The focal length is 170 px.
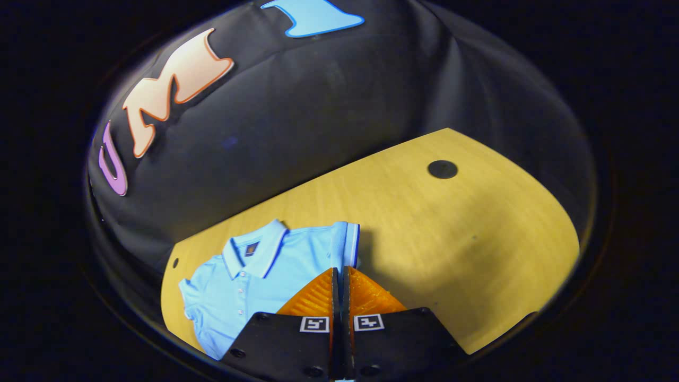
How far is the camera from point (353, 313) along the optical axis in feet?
0.232

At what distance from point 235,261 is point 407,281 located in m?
0.268

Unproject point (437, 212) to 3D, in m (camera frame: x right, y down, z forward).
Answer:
(0.125, 0.025, 0.189)

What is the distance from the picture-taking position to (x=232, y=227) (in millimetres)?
330

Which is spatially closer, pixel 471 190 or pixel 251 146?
pixel 471 190

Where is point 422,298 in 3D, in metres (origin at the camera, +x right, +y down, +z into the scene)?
(0.081, 0.114, 0.121)

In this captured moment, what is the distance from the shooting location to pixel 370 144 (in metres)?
0.354

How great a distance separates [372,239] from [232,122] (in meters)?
0.329

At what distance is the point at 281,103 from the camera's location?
25.4 centimetres

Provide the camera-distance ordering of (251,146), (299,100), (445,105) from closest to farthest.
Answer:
1. (299,100)
2. (251,146)
3. (445,105)

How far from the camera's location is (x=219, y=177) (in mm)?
301

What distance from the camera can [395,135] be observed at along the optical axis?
355mm

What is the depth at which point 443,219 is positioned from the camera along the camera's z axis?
178 millimetres

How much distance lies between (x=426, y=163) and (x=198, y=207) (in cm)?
53.4

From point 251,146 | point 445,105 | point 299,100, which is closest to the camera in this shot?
point 299,100

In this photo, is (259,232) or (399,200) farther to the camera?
(259,232)

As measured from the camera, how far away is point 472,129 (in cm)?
37.1

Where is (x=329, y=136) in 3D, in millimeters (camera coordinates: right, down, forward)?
(-21, -134, 319)

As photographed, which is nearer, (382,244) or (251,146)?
(382,244)

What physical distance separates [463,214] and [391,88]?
30.8cm

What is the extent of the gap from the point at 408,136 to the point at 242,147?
1.213 ft

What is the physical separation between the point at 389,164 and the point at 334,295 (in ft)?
0.878

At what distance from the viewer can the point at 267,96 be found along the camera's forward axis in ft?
0.776
